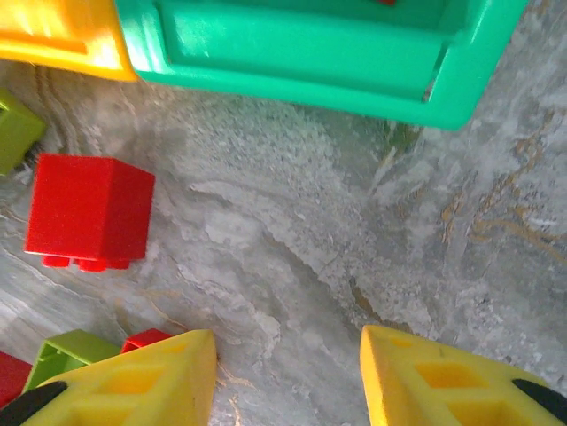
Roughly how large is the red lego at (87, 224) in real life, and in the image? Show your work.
Physical size ~ 4.3 cm
Edge pixels: (82, 269), (97, 156)
Size in pixels = sqrt((97 - 82)**2 + (269 - 156)**2) = 114 px
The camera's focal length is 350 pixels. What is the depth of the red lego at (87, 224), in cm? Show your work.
Depth = focal length * physical size / size in pixels = 350 * 4.3 / 114 = 13.2 cm
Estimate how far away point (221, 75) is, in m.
0.121
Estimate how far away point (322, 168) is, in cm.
14.8
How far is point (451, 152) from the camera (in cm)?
14.1
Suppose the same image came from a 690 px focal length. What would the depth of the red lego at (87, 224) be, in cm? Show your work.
Depth = focal length * physical size / size in pixels = 690 * 4.3 / 114 = 26.0 cm
